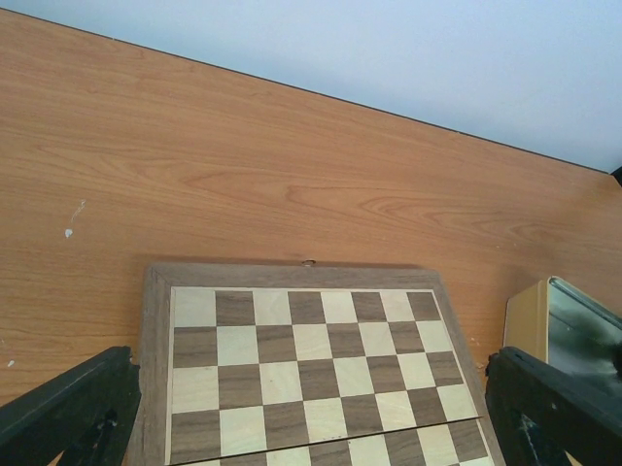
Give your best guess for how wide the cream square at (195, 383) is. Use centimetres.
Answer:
3.0 cm
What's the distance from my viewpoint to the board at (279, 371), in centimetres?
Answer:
28.6 cm
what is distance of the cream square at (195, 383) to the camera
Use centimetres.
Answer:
26.1 cm
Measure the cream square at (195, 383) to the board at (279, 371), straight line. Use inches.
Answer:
2.4 in
